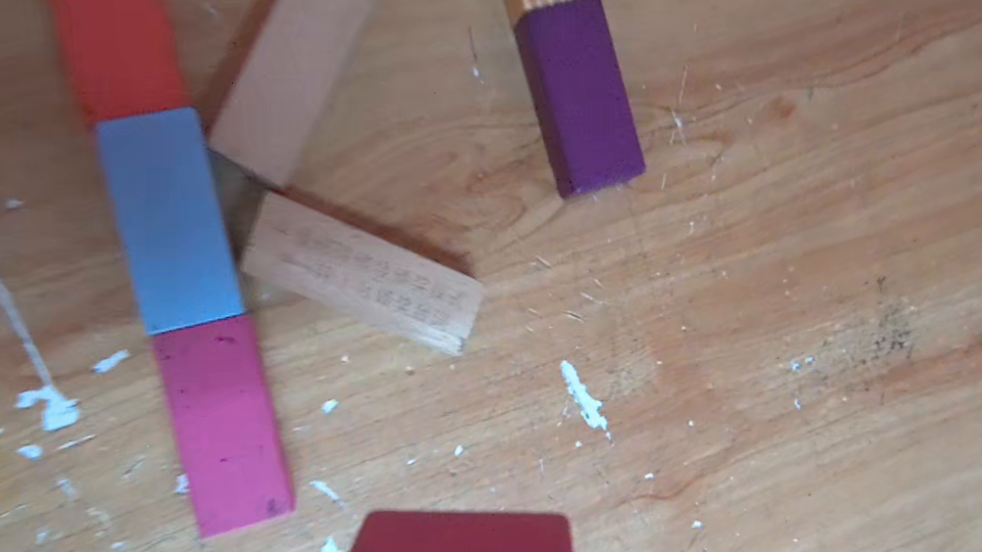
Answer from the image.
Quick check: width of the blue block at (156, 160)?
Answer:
2.9 centimeters
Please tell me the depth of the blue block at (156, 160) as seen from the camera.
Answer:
19.6 centimeters
